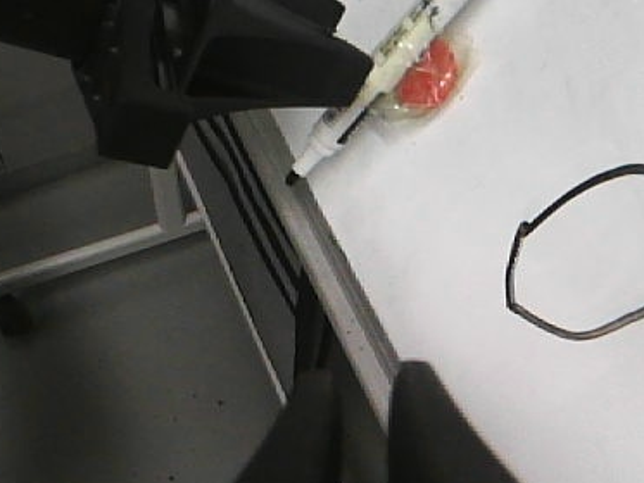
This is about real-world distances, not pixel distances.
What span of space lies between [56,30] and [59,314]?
1142 mm

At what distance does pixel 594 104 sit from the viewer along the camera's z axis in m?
0.27

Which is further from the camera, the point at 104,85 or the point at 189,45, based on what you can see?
the point at 189,45

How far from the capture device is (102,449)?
1.23 metres

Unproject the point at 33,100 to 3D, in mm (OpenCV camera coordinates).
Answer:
(-401, -197, 1202)

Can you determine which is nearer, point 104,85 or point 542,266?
point 104,85

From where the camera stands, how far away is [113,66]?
8.77 inches

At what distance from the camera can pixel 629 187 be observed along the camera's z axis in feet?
0.87

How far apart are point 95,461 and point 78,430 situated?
0.05 metres

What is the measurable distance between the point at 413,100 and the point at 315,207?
2.85 inches

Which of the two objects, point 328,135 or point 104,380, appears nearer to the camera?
point 328,135

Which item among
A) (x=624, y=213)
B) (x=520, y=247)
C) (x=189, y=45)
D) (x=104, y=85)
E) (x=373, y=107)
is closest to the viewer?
(x=104, y=85)

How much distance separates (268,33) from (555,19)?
10.3 cm

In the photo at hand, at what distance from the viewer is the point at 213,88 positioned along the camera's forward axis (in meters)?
0.26

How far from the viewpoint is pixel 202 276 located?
1.36 m

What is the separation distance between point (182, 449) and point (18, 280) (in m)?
0.34

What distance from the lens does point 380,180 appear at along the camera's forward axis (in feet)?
1.11

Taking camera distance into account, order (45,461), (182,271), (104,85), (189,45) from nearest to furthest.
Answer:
(104,85)
(189,45)
(45,461)
(182,271)

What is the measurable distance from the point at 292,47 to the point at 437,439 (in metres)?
0.19

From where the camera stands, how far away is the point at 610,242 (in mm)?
268

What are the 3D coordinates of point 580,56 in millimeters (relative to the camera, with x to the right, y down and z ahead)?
(87, -63, 279)

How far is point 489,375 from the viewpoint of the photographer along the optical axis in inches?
11.69

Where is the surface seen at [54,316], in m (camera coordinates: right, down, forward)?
(-0.406, 0.113, 1.324)
